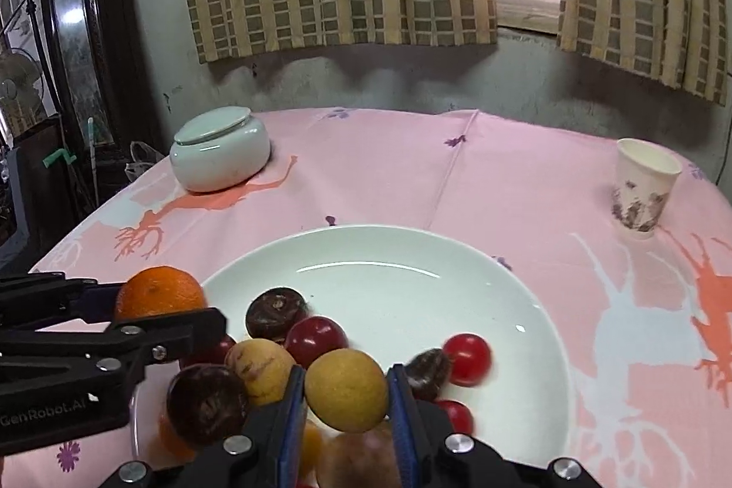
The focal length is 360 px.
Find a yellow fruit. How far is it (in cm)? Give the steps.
Position in the image: (346, 387)
Edges: (304, 390), (387, 390)
Apparent size = 387 - 304 = 83 px
True size ≈ 2.5 cm
Depth = focal length × true size / apparent size = 360 × 2.5 / 83 = 10.8 cm
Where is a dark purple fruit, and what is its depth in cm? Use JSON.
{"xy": [273, 310], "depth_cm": 23.4}
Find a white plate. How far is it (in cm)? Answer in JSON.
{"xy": [401, 289], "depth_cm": 25.5}
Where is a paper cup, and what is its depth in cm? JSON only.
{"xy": [648, 170], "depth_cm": 22.3}
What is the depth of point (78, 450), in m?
0.192
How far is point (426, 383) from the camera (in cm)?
16.7
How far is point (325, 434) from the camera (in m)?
0.166
